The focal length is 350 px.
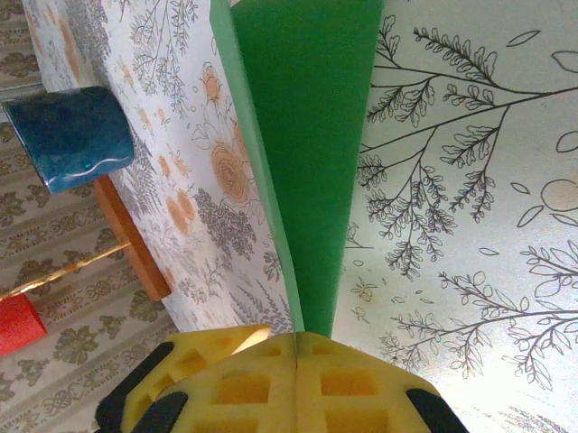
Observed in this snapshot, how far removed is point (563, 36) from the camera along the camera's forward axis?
75 millimetres

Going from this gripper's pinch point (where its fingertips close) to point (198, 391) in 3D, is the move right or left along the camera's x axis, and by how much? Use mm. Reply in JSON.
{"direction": "left", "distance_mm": 18}

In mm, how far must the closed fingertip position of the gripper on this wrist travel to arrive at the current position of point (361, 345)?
108

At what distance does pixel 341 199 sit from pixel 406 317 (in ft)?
0.199

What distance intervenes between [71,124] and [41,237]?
45.1 cm

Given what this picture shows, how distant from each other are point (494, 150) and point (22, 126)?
1.120 ft

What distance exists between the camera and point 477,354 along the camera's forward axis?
0.130 m

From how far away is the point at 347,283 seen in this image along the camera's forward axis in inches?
6.89

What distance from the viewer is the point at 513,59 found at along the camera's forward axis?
83 millimetres

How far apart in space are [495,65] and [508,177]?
1.16 inches

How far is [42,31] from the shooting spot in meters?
0.457

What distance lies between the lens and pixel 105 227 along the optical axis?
2.283 feet

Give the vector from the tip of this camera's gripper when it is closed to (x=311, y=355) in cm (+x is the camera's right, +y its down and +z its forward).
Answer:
(0.3, -0.5, -1.7)

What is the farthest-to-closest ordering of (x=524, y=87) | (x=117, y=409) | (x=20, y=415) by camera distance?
1. (x=20, y=415)
2. (x=117, y=409)
3. (x=524, y=87)

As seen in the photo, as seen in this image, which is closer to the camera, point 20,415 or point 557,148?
point 557,148

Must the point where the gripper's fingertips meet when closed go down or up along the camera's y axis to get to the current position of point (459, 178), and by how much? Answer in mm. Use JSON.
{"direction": "up", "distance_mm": 47}

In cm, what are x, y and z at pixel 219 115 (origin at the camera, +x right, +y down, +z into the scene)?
(-4.1, -5.7, 20.1)

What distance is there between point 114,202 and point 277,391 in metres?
0.538

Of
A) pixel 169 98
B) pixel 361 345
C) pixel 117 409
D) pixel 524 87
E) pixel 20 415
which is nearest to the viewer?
pixel 524 87

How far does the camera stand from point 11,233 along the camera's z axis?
0.629 m

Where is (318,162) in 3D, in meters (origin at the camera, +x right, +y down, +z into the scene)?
(0.010, -0.020, 0.135)

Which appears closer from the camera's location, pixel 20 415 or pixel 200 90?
pixel 200 90

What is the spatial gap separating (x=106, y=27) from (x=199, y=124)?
0.139 meters

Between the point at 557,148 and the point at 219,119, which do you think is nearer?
the point at 557,148

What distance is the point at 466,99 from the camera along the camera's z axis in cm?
9.5

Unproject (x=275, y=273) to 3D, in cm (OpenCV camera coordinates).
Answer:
(-1.1, 3.8, 23.2)

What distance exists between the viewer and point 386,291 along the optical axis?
0.506 feet
